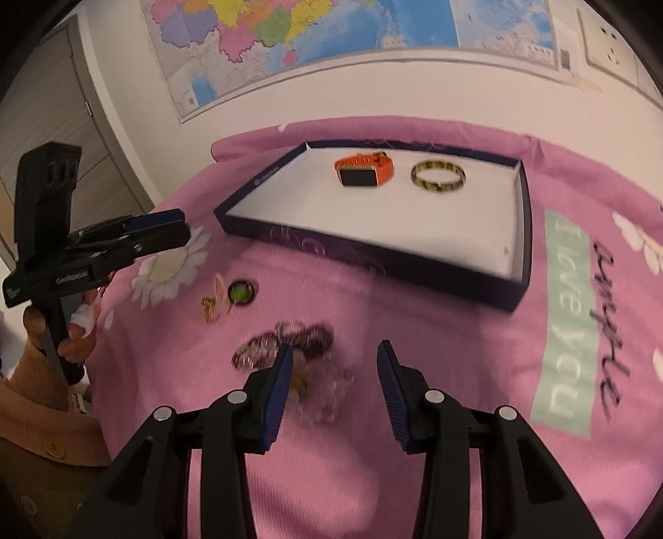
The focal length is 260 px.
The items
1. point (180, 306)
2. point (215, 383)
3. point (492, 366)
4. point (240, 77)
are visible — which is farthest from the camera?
point (240, 77)

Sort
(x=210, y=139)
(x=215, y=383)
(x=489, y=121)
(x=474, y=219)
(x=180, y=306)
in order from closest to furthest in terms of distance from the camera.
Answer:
(x=215, y=383)
(x=474, y=219)
(x=180, y=306)
(x=489, y=121)
(x=210, y=139)

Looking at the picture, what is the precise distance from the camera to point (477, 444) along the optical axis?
0.203 feet

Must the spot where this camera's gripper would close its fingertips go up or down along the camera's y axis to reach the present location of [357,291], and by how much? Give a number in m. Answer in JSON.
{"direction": "up", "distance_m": 0.033}

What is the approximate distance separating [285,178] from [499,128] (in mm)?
306

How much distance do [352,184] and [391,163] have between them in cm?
5.1

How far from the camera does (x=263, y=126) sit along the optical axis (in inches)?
17.98

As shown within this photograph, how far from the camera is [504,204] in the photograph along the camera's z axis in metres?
0.20

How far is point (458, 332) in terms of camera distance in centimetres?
13.8

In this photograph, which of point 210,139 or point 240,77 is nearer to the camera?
point 240,77

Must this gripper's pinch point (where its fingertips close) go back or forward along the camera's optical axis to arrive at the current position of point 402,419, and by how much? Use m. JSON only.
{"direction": "back", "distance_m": 0.058}

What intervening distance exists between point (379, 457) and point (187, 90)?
32.50 inches

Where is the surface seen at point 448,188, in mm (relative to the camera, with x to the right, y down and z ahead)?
(115, -98, 221)

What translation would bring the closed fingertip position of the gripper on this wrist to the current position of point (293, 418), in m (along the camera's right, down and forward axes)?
(-0.024, 0.038, 0.000)

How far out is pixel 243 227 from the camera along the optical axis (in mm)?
239

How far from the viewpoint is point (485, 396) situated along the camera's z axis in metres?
0.11

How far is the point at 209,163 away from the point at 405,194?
705 millimetres

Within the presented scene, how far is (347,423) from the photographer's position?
0.12 metres

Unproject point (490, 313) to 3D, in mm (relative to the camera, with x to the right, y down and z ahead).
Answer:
(100, 17, 138)

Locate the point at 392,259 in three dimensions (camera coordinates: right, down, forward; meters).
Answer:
(0.038, -0.018, 0.160)

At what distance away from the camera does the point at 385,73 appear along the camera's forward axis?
264 millimetres

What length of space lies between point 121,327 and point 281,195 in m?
0.25

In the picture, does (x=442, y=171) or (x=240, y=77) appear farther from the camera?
(x=240, y=77)

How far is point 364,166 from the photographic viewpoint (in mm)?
242

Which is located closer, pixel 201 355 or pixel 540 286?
pixel 540 286

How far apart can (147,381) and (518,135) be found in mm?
491

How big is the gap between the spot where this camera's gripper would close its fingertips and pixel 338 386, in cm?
2.1
